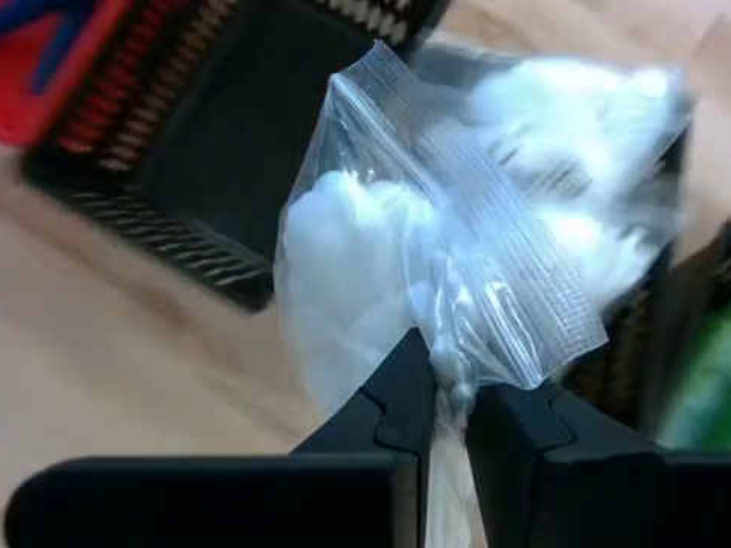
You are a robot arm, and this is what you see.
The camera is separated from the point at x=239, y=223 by 10.0 inches.
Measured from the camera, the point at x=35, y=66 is 10.2 inches away.
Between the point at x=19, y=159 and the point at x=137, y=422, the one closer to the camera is the point at x=19, y=159.
